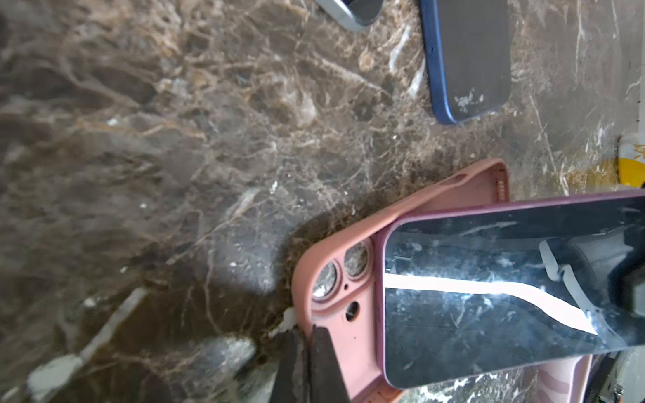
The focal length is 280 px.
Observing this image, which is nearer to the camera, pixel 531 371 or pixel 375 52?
pixel 375 52

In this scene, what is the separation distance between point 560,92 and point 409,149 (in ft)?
0.664

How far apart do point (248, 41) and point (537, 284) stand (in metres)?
0.149

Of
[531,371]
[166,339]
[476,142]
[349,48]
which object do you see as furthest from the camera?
[531,371]

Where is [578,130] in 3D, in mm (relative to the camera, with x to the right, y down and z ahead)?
(241, -63, 273)

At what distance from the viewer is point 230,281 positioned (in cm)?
8.5

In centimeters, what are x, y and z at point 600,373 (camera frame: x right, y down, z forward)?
(33.9, 19.6, 37.0)

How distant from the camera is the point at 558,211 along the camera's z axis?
12.4 centimetres

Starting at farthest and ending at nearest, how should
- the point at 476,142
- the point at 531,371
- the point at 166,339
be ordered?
the point at 531,371, the point at 476,142, the point at 166,339

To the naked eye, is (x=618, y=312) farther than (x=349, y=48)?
Yes

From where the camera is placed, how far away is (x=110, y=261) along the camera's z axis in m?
0.067

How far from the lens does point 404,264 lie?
115mm

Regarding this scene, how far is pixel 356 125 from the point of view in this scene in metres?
0.110

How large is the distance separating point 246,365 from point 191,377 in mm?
17

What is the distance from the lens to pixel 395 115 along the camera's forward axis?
0.404 ft

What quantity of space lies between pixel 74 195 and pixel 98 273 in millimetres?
18

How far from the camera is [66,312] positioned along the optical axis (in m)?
0.063

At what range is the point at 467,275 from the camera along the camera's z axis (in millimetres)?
121

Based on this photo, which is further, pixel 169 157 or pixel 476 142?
pixel 476 142

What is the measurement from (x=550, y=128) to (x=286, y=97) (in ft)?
0.790

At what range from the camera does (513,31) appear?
0.183 meters

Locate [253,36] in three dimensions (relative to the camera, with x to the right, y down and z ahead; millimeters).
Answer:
(-21, -48, 82)
